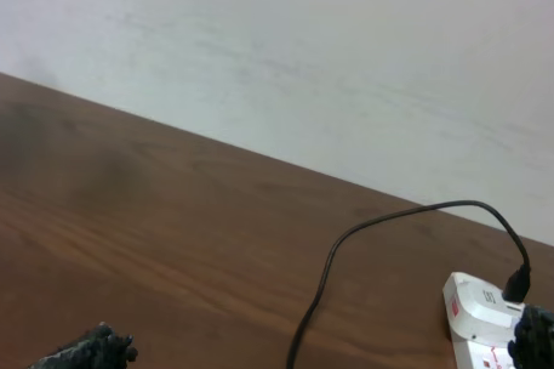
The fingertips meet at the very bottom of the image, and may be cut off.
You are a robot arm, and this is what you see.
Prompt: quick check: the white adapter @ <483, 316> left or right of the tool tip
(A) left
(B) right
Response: B

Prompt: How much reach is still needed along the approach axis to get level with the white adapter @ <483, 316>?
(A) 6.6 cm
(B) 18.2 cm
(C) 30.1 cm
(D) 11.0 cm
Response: B

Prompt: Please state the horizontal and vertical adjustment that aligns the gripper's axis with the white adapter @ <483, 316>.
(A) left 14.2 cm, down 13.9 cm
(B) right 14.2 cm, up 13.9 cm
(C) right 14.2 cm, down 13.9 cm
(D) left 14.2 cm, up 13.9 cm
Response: C

